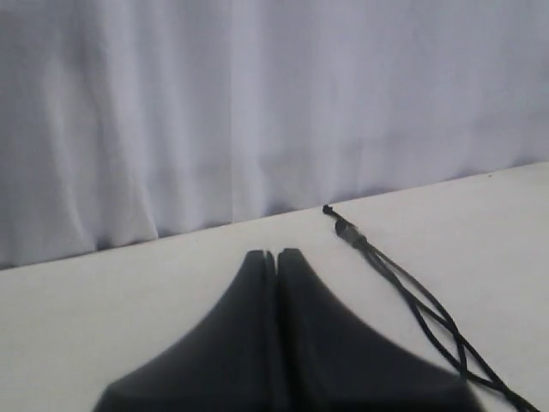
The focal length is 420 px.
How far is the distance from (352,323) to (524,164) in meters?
0.97

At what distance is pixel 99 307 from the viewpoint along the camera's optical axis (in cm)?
56.3

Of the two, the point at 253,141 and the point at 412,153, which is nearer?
the point at 253,141

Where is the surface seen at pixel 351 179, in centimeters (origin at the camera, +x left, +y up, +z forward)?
(-14.3, 1.3, 77.1)

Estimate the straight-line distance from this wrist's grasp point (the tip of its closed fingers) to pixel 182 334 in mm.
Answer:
445

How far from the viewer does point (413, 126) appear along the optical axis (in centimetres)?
75.6

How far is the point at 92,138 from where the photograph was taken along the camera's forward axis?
576 mm

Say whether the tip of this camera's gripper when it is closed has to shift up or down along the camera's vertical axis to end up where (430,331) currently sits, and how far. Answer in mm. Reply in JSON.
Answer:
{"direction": "down", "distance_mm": 144}

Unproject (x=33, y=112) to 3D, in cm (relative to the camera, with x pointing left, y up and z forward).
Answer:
(30.0, 9.4, 53.5)

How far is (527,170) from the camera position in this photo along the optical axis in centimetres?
87.9

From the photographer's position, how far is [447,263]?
627 millimetres

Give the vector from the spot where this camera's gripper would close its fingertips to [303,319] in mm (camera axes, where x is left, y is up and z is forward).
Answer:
(-4, 7, -41)

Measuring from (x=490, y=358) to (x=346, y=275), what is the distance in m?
0.20

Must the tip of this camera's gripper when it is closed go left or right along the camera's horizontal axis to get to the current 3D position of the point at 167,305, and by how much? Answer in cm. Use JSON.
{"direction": "left", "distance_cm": 14.2}

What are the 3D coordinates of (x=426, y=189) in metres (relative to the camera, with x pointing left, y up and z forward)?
(-0.296, -0.005, 0.817)

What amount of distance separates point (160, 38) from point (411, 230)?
1.583ft

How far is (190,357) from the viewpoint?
65mm

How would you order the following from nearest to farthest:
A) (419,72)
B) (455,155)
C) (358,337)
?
(358,337) → (419,72) → (455,155)

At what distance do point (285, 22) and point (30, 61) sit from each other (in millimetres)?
330

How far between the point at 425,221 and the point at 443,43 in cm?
29.5

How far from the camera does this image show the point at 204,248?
2.188 ft

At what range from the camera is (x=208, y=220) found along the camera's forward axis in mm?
713

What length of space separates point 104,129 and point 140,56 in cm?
10.9

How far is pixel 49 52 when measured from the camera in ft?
1.68

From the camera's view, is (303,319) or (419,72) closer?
(303,319)

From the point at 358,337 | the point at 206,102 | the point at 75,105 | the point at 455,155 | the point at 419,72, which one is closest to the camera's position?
the point at 358,337

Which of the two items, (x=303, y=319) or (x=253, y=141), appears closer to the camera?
(x=303, y=319)
